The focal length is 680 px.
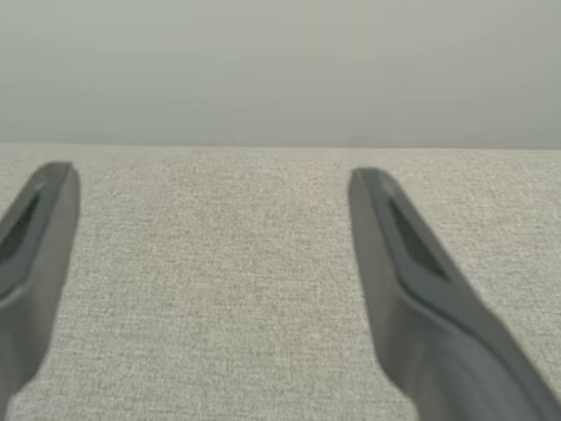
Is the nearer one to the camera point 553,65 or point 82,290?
point 82,290

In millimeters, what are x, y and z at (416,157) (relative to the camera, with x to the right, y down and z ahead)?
(92, -38, 481)

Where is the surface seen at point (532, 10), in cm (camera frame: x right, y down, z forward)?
(21.7, -17.4, 60.1)

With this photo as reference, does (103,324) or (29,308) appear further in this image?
(103,324)

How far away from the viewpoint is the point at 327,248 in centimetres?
37.4

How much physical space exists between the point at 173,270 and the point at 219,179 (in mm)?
103

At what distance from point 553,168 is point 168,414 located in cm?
31.9

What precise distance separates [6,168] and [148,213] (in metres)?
0.12

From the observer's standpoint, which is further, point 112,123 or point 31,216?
point 112,123

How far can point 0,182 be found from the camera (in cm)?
42.3

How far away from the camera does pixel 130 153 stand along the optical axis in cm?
46.7

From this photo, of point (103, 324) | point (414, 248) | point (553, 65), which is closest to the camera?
point (414, 248)

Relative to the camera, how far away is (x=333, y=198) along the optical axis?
1.381 ft

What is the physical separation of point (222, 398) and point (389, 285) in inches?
8.38

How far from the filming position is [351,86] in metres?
0.65

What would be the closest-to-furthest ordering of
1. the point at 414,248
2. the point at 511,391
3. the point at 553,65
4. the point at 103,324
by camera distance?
the point at 511,391
the point at 414,248
the point at 103,324
the point at 553,65

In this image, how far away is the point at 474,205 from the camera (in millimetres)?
423

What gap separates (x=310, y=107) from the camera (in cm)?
67.0

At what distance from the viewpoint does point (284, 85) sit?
2.161 ft

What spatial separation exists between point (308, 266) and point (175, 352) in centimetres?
8.8

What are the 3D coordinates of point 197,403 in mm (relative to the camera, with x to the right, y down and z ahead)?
(-34, 78, 285)

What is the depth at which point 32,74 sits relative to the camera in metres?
0.67
